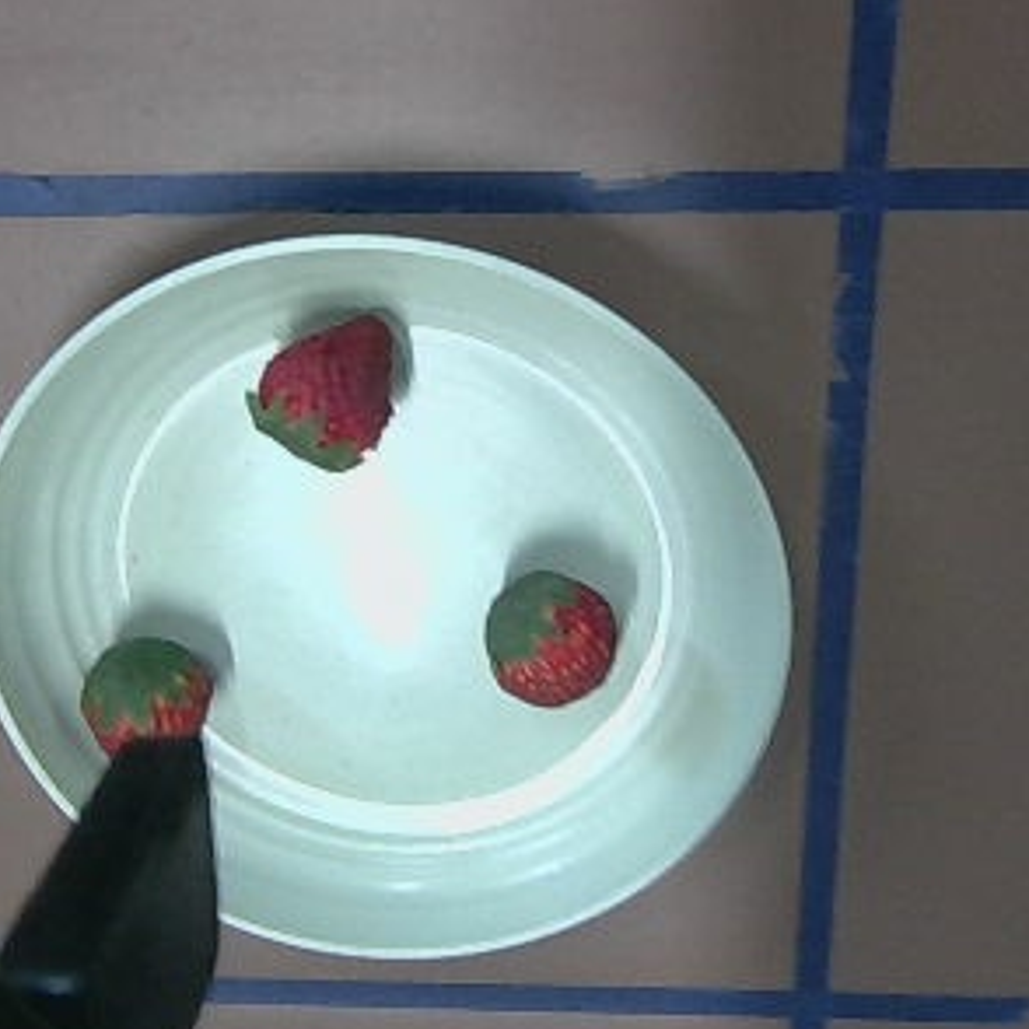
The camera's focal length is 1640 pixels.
Tell me the move, in the camera's own directions (left/right, up/down, forward/back), that brings the strawberry seen at [547, 628] to where the plate seen at [400, 817] is.
=> left 3.9cm, down 5.7cm, forward 5.0cm
Is the strawberry seen at [547, 628] narrow enough for fingers limited to a 1cm opening? Yes or no?
=> no
